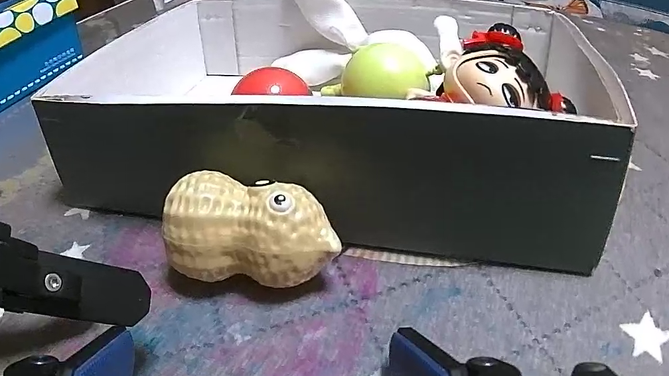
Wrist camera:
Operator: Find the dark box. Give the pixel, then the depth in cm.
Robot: [361, 180], 19.5 cm
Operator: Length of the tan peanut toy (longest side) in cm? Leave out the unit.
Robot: 7.0
